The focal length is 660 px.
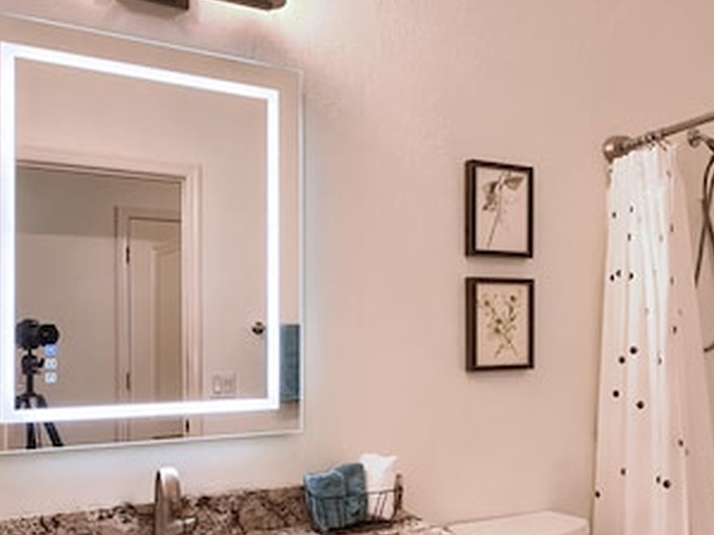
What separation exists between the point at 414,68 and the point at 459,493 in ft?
3.81

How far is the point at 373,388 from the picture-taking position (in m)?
1.71

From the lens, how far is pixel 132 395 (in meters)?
1.45

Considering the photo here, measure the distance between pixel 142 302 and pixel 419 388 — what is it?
0.75 meters

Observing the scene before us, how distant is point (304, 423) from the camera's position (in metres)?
1.61

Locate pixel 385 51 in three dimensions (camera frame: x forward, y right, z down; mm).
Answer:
(1835, 75, -552)

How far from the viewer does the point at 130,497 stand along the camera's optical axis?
4.62 feet

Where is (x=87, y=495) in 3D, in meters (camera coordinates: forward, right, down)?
(1.37, -0.58, 0.49)

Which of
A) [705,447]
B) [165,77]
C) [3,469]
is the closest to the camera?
[3,469]

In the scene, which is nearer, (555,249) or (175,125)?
(175,125)

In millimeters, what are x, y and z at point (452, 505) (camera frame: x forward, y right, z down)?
(1762, 265, 662)

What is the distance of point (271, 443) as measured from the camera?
1571 mm

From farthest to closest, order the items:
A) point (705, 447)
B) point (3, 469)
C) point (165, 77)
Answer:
point (705, 447), point (165, 77), point (3, 469)

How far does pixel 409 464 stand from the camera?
173 cm

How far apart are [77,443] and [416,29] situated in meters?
1.35

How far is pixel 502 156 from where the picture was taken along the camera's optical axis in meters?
1.96

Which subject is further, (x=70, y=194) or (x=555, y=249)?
(x=555, y=249)

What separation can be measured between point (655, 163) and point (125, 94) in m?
1.43

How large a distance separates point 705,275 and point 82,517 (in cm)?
211

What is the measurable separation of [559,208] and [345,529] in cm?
116

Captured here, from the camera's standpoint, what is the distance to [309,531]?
149 centimetres

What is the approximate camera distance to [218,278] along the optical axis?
1578mm

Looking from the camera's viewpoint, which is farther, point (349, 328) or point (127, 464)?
point (349, 328)
